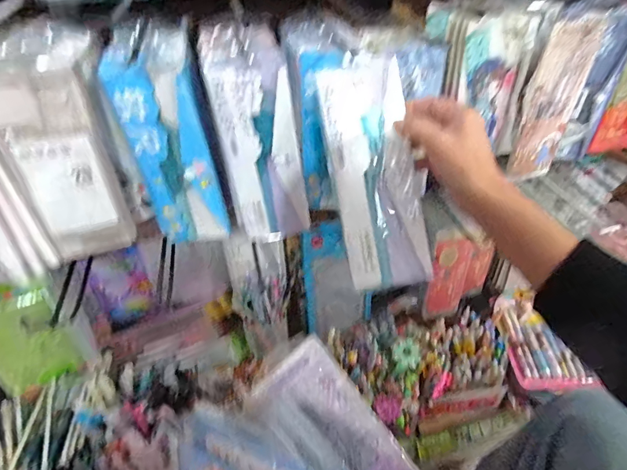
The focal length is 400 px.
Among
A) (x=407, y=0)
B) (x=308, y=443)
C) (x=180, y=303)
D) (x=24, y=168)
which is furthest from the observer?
(x=180, y=303)

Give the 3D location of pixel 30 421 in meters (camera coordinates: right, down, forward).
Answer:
(-0.400, 0.267, 0.634)

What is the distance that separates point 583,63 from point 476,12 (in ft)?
0.481

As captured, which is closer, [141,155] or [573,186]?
[141,155]

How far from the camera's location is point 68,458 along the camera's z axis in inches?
23.58

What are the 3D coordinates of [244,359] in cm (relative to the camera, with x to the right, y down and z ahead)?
(-11.8, 21.7, 72.9)

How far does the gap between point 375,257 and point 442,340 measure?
1.206 ft

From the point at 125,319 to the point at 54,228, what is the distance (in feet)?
1.213

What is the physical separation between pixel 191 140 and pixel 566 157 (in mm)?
554

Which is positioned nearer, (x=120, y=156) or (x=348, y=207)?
(x=348, y=207)

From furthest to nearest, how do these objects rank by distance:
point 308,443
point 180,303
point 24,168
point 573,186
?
point 180,303, point 573,186, point 24,168, point 308,443

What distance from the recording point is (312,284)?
0.698 meters

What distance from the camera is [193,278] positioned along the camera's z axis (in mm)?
793

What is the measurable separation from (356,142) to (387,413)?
43.6cm

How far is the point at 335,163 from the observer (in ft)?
1.284

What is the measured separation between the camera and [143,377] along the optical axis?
628 mm

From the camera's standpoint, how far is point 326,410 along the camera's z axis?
36.5 cm

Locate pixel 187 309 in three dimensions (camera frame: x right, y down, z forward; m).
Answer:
(-0.247, 0.148, 0.841)

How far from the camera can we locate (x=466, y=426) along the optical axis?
74.4 cm

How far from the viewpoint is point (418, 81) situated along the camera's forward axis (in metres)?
0.486

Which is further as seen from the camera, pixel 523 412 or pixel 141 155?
pixel 523 412

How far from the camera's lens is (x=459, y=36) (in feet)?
1.486

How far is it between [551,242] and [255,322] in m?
0.542
